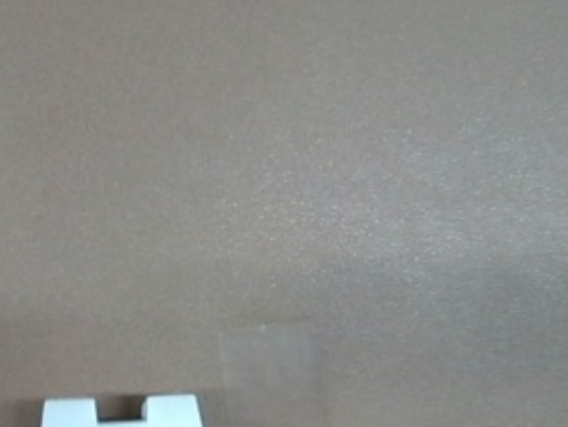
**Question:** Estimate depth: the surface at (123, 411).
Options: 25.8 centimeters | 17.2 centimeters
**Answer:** 17.2 centimeters

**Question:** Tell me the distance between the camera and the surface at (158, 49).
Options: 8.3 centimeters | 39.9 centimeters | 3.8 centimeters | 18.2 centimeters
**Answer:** 18.2 centimeters

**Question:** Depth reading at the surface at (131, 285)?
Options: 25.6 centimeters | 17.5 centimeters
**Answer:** 17.5 centimeters

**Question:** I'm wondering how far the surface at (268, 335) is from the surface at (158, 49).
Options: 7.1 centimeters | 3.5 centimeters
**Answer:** 7.1 centimeters

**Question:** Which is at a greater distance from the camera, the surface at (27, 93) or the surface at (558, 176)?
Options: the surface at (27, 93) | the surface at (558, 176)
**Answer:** the surface at (558, 176)

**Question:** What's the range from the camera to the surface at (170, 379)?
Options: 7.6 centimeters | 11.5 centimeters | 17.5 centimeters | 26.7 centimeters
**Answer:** 17.5 centimeters

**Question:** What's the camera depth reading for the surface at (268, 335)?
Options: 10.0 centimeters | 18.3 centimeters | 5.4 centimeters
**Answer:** 18.3 centimeters

